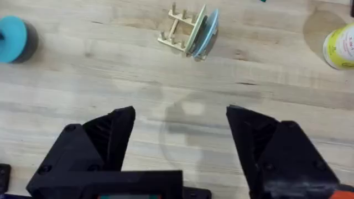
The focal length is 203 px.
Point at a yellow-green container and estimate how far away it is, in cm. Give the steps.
Position in the image: (340, 47)
Endpoints: (338, 28), (338, 68)
Span in pixels = 68 - 28 = 40 px
Physical span ≈ 9.7 cm
Depth = focal length * physical span / span in pixels = 203 * 9.7 / 40 = 49.2 cm
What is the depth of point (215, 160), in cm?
51.0
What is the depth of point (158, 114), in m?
0.51
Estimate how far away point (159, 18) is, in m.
0.51
